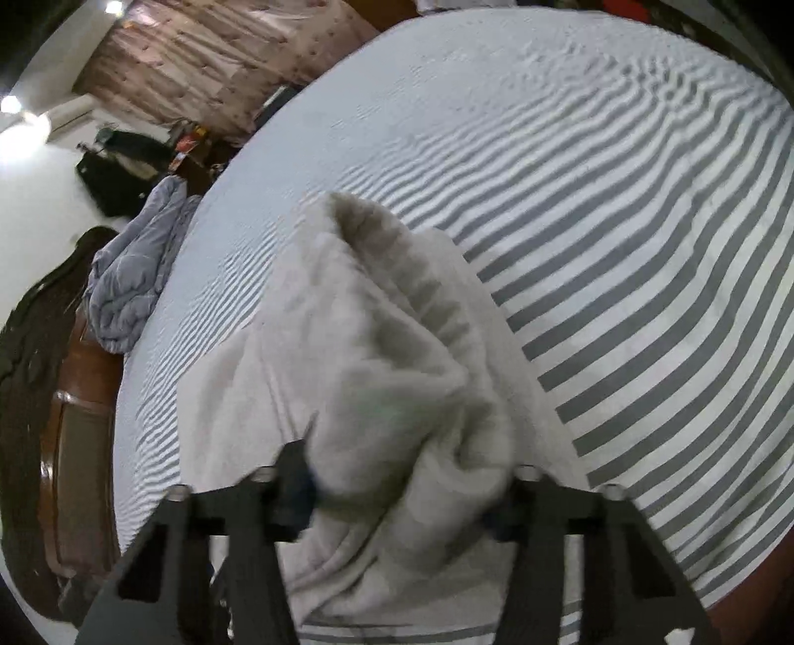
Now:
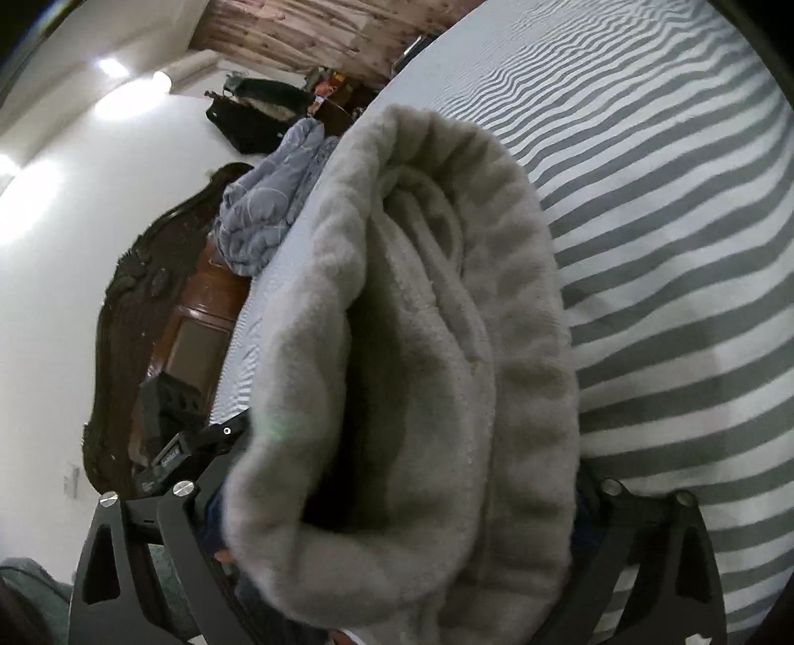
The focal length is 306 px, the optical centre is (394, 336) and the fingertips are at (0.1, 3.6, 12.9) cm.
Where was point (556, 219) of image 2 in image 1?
[488, 263]
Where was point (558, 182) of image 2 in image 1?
[482, 233]
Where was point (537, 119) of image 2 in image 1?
[445, 176]
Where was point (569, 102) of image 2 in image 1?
[475, 160]
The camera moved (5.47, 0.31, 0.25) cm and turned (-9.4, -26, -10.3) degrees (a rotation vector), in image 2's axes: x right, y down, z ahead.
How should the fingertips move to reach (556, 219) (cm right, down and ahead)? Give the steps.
Same point in image 1: (488, 263)
Lens distortion: too large to triangulate
Depth ≈ 11.2 cm
Right of the camera ≈ 7.0 cm
Down from the camera ≈ -5.1 cm
From the fingertips = (right, down, depth) - fingertips = (7.0, -5.1, 11.2) - (0.1, 3.6, 12.9) = (6.9, -8.7, -1.7) cm
Between the fingers? no
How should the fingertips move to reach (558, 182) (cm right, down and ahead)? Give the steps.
Same point in image 1: (482, 233)
Lens distortion: too large to triangulate
Depth ≈ 11.6 cm
Right of the camera ≈ 7.8 cm
Down from the camera ≈ -7.3 cm
From the fingertips = (right, down, depth) - fingertips = (7.8, -7.3, 11.6) - (0.1, 3.6, 12.9) = (7.7, -10.9, -1.3) cm
Between the fingers? no
